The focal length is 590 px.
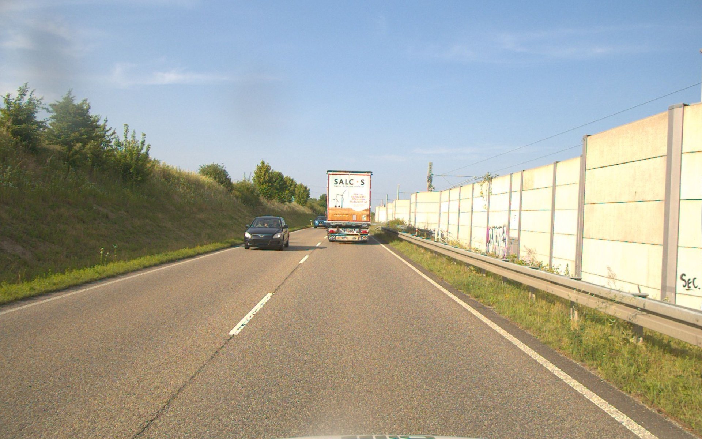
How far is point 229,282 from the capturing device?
43.8 feet

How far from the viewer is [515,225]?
32385mm

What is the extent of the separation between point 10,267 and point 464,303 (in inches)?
446

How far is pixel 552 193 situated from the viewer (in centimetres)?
2685

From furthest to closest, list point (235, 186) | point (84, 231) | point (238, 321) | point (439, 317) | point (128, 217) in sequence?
point (235, 186)
point (128, 217)
point (84, 231)
point (439, 317)
point (238, 321)

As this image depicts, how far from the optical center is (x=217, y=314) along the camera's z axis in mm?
9014

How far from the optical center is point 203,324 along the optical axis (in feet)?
26.6

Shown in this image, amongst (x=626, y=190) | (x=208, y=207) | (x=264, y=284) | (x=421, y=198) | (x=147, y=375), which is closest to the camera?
(x=147, y=375)

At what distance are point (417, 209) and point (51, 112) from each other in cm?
4104

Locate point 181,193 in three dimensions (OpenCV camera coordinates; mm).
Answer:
(-12450, -1536, 41911)

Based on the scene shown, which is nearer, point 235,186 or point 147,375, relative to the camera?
point 147,375

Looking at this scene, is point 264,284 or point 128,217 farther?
point 128,217

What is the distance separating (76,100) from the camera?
28121mm

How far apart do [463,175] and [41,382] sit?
6261 centimetres

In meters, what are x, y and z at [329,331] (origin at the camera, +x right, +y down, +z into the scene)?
(-0.36, 1.46, 7.82)

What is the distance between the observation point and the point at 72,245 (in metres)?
18.8

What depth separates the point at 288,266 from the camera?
58.3 feet

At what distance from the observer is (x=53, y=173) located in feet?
83.2

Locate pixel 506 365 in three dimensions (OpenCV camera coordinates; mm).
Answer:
(1569, 1492, 6192)

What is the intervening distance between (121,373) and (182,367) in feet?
1.83

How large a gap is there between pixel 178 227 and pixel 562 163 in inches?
811

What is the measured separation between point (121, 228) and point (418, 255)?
41.0ft
